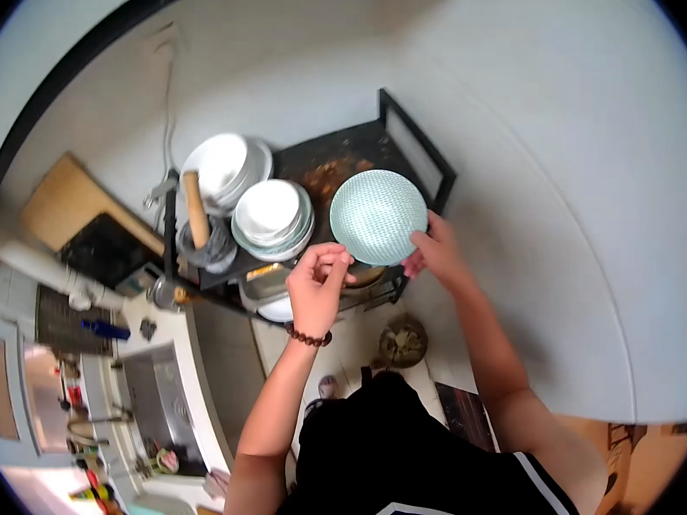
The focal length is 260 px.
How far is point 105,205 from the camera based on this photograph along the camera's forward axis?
555 millimetres

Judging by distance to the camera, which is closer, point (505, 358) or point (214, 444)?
point (505, 358)

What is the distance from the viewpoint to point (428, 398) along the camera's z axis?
4.486ft

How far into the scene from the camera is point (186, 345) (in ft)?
2.64

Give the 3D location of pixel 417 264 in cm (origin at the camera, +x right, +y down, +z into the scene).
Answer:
(11.9, 1.1, 41.7)

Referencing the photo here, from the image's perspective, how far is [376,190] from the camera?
39.9cm

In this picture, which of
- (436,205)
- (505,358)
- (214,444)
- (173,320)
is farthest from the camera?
(173,320)

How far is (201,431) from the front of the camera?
0.69 m

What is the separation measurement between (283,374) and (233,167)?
49.1 centimetres

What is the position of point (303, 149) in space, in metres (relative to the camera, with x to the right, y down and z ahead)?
(-0.102, -0.280, 0.638)

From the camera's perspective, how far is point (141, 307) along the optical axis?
2.833ft

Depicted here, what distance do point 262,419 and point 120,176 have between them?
734 mm

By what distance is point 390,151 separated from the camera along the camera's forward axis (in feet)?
2.00

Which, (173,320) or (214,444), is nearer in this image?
(214,444)

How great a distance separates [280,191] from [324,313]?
0.761 feet

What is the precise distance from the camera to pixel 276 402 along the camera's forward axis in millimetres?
328

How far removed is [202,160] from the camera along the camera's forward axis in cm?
55.5

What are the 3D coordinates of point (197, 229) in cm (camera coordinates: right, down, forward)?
(-28.0, -5.3, 45.1)

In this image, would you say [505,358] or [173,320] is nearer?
[505,358]

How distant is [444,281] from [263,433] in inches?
13.98

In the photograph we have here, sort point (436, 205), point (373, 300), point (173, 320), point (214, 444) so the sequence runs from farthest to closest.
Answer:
point (373, 300), point (173, 320), point (214, 444), point (436, 205)

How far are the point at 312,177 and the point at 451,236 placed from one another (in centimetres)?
35.8

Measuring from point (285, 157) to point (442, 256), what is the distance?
0.47 metres
